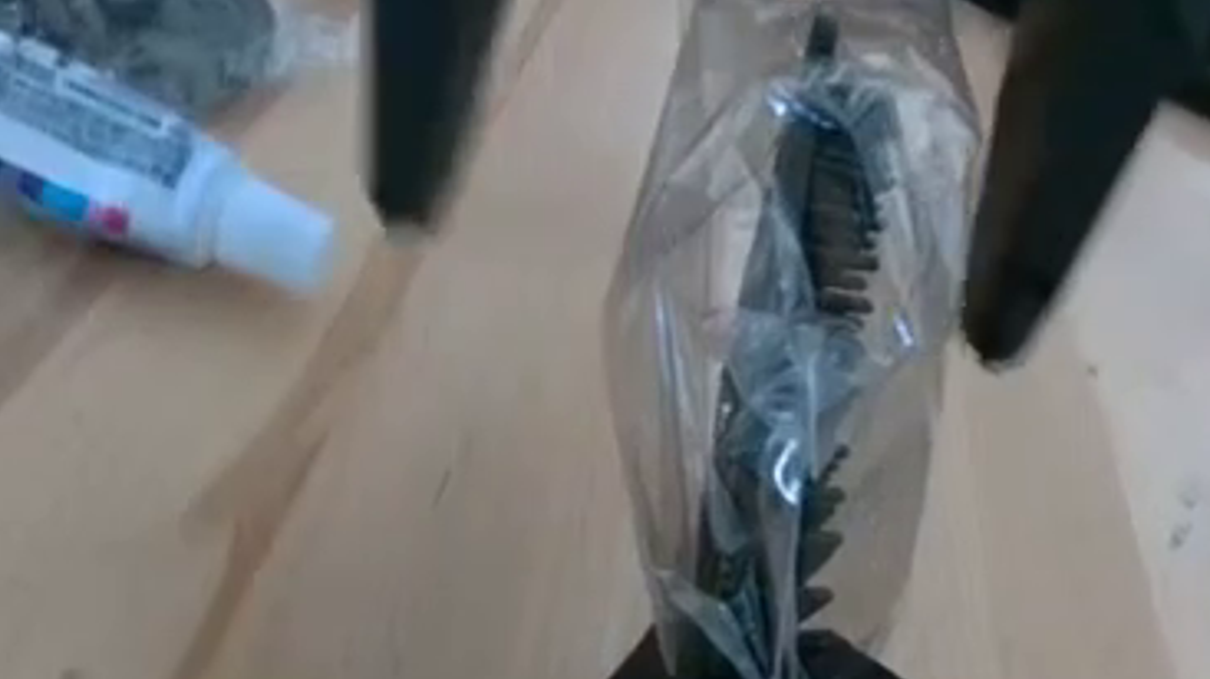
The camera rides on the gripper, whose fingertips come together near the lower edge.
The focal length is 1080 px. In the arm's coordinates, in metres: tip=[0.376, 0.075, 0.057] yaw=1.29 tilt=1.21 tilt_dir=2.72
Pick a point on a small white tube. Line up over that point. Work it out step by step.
Small white tube: pixel (64, 166)
Spot straight below the gripper: (732, 669)
Gap right in the image ~ -0.104 m
Gap up in the image ~ 0.106 m
Image right, in the arm's axes = (cos(yaw), sin(yaw)) = (cos(1.29), sin(1.29)) = (0.277, 0.961)
Image up, in the arm's axes = (-sin(yaw), cos(yaw)) = (-0.961, 0.277)
Move = gap right * image right + gap up * image up = -0.104 * (0.277, 0.961) + 0.106 * (-0.961, 0.277) = (-0.131, -0.071) m
New position = tip + move = (0.376, 0.075) + (-0.131, -0.071) = (0.245, 0.004) m
Length of the move = sqrt((-0.131)**2 + (-0.071)**2) = 0.149 m
Lined up to begin with (within 0.02 m)? 0.149 >= 0.02, so no
